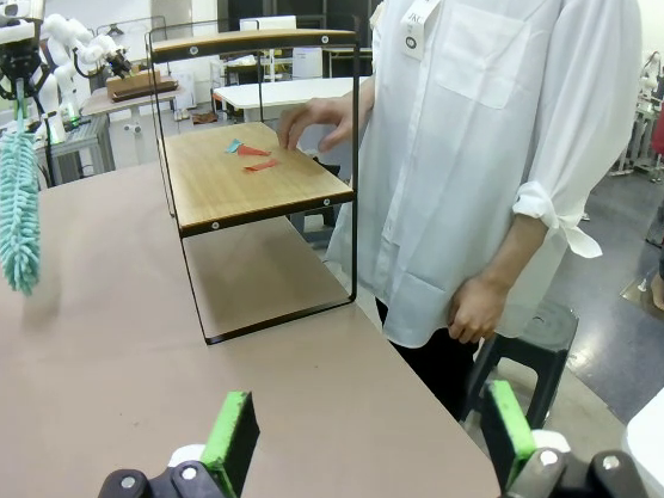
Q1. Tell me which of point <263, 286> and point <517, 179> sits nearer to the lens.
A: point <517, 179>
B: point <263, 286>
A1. A

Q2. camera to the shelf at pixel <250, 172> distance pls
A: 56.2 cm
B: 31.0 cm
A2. A

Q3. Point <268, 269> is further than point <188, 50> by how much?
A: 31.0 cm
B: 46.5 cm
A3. A

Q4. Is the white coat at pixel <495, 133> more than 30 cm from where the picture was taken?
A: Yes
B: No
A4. A

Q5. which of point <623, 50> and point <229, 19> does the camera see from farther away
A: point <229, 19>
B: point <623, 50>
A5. A

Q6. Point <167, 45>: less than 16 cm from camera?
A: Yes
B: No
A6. B

